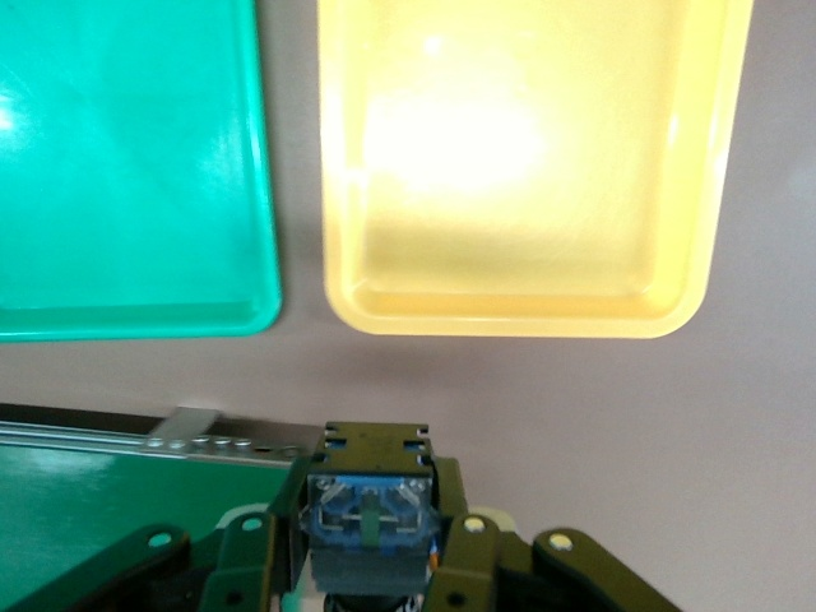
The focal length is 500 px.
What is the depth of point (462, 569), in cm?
9.8
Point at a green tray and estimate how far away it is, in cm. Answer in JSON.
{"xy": [129, 165], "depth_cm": 35.1}
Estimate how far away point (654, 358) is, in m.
0.386
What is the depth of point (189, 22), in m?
0.328
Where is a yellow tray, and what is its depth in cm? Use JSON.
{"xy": [509, 191], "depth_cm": 35.4}
